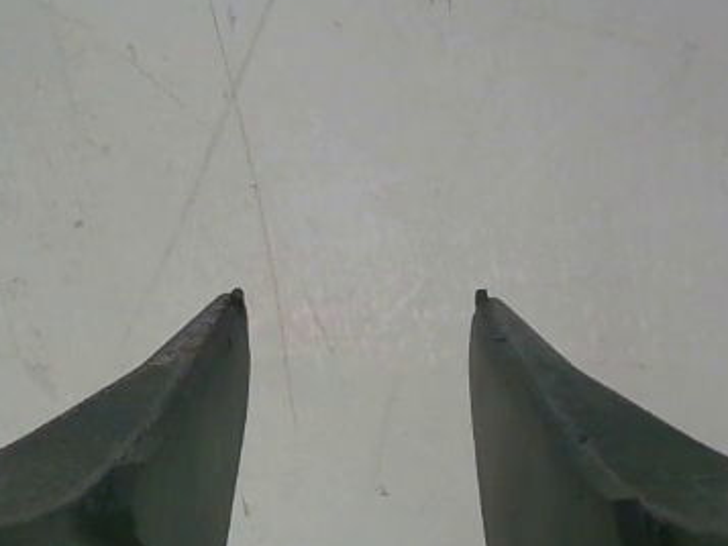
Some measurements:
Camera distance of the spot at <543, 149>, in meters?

0.232 m

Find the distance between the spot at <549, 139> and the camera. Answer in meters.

0.230 m

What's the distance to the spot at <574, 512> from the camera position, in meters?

0.077 m

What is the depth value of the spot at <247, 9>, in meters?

0.250 m

